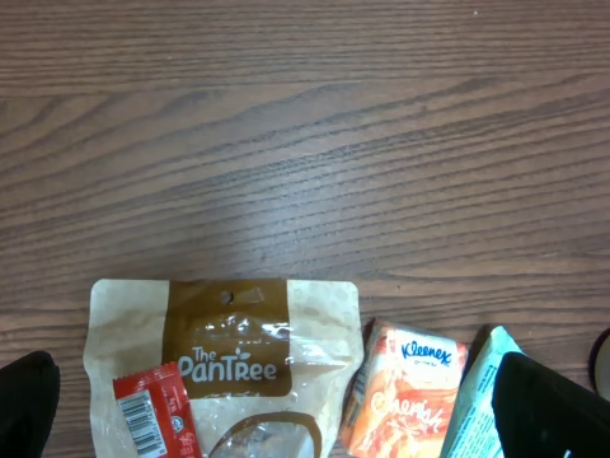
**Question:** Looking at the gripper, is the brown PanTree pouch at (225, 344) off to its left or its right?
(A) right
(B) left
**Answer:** B

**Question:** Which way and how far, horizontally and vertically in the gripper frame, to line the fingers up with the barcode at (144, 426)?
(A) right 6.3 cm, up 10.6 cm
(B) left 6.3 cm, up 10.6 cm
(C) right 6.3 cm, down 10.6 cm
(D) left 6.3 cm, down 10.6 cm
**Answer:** D

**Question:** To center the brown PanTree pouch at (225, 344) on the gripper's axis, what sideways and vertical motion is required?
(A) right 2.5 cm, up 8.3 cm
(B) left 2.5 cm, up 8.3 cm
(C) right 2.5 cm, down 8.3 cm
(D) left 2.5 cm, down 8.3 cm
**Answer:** D

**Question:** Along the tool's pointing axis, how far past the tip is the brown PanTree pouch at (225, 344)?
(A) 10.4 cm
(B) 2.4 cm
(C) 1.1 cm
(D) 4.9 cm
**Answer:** A

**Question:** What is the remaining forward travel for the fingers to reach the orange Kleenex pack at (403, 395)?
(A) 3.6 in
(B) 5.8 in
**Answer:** A

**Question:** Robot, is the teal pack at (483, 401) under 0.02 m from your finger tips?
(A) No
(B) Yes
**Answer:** A

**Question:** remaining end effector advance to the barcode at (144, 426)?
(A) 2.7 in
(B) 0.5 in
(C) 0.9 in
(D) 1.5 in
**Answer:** A

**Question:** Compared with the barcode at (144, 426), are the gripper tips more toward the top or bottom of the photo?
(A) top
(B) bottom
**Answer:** A

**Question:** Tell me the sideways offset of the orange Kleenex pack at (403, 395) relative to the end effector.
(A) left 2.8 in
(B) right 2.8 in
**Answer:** B

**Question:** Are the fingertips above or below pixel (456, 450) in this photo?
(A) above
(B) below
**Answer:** A

